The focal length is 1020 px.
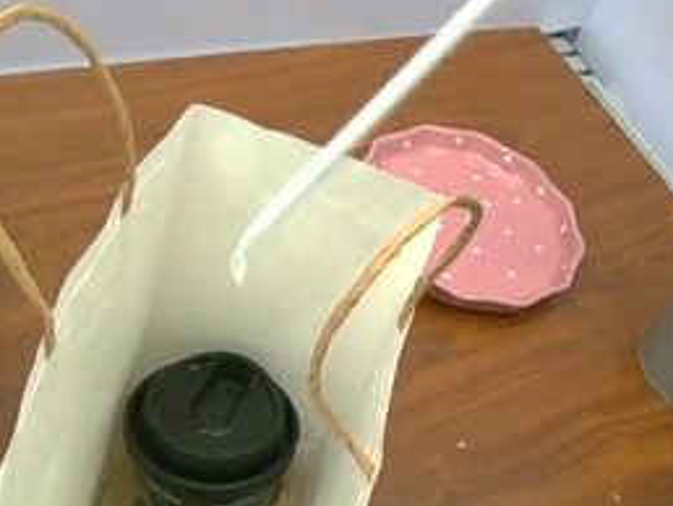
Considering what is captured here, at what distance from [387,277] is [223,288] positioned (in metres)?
0.098

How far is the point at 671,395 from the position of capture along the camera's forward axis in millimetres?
778

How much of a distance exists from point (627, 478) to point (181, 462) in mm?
370

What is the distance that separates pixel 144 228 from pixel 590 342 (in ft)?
1.507

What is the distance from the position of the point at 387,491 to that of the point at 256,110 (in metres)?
0.366

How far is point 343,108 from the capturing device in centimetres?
91.5

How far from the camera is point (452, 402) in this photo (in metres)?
0.724

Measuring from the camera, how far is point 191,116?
0.446 meters

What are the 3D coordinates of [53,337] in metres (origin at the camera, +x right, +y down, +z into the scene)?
(-0.095, 0.029, 0.351)

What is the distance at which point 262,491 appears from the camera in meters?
0.508

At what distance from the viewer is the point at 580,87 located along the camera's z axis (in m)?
1.044

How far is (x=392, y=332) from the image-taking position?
421mm

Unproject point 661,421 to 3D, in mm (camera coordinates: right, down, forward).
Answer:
(253, 130, 765)

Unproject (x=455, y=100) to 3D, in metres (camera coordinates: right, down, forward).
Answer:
(0.112, -0.139, 0.969)

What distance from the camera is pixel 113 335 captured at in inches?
18.43

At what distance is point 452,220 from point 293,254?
0.372 metres

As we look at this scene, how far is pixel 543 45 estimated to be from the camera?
107.7 centimetres
